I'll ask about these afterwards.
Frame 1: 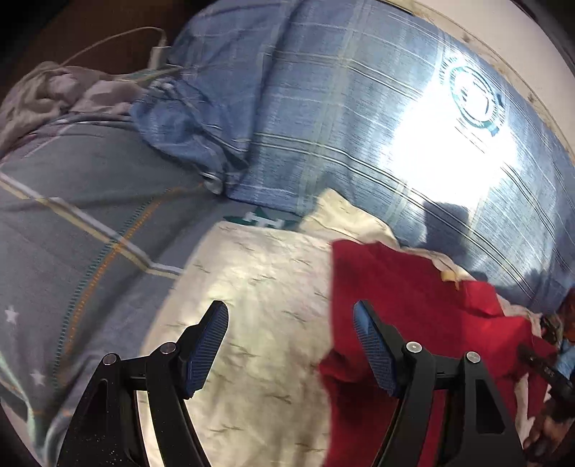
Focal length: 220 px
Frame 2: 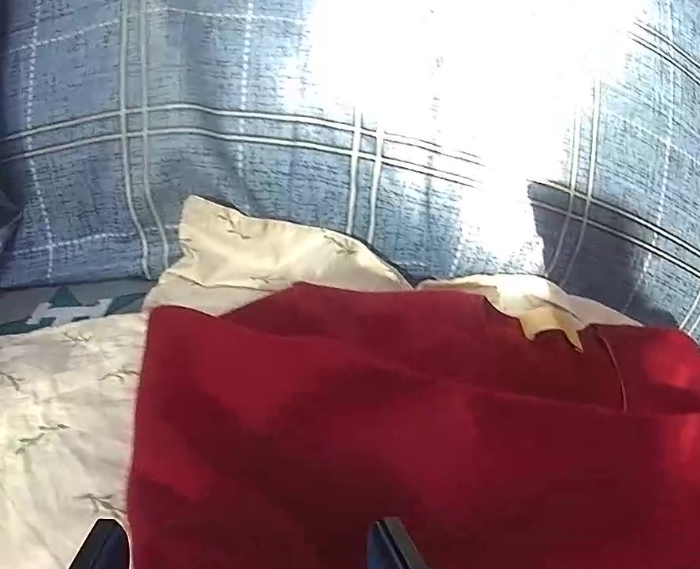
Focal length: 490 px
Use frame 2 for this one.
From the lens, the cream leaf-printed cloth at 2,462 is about 6.6in away.
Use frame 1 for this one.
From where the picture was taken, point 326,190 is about 13.2in away.
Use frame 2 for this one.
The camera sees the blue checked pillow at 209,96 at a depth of 11.5in.
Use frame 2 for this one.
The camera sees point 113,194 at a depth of 12.1in.
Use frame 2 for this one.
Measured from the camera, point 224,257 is 12.2in away.
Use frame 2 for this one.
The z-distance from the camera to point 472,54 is 11.7in.
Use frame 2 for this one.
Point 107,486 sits 6.4in from the camera.
